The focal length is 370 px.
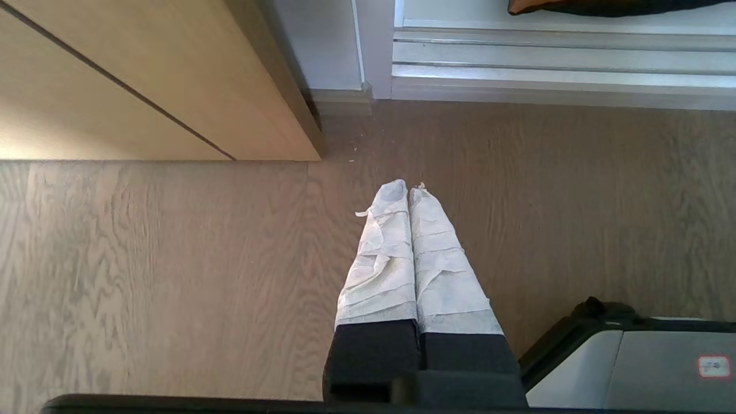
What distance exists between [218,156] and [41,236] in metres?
0.365

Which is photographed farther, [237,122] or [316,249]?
[316,249]

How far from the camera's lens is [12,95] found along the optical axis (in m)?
0.404

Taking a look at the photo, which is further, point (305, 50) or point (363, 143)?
point (363, 143)

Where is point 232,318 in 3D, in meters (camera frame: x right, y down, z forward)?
(-0.235, 0.183, 0.641)

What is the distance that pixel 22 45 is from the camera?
30.5cm

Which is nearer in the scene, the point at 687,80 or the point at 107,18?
the point at 107,18

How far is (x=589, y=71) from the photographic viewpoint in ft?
2.032

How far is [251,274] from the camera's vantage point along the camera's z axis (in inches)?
25.57

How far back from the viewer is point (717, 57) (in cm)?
61.4

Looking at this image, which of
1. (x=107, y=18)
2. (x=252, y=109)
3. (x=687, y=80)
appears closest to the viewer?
(x=107, y=18)

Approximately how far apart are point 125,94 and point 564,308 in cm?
70.2

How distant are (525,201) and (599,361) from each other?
0.320m

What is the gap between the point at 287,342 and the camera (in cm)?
63.4

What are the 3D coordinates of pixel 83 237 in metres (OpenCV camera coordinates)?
(-0.512, 0.045, 0.662)

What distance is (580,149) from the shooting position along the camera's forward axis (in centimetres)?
67.1

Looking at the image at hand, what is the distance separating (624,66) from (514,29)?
0.627ft

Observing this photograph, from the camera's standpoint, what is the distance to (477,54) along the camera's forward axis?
0.624 metres

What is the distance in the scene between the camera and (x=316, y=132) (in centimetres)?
59.7

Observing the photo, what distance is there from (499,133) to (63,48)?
0.615m

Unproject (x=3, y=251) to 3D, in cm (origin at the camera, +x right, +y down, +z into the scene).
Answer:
(-65.4, 7.1, 66.1)

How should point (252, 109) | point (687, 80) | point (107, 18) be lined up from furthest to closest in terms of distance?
point (687, 80)
point (252, 109)
point (107, 18)

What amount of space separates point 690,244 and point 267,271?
73.9 cm
